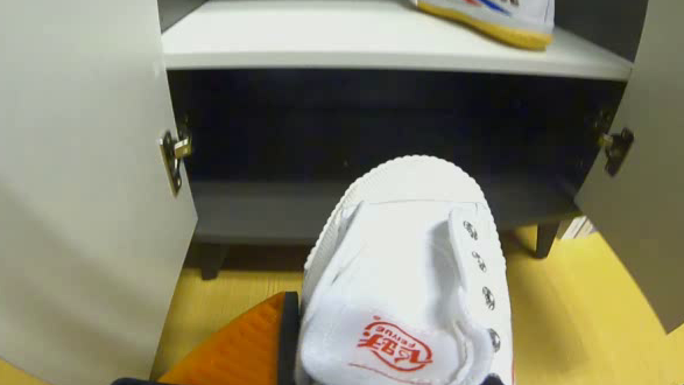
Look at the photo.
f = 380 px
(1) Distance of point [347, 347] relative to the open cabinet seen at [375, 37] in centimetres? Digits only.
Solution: 27.6
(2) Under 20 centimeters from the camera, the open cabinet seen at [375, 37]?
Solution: No
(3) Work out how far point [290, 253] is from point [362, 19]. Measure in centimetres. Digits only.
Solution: 33.6
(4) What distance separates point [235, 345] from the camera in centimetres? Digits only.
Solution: 10.9
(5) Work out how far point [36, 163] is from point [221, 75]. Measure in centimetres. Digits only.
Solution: 44.5
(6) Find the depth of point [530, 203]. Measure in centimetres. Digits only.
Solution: 39.8
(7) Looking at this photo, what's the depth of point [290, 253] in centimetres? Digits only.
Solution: 48.2
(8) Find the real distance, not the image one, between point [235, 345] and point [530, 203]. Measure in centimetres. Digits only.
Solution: 38.5
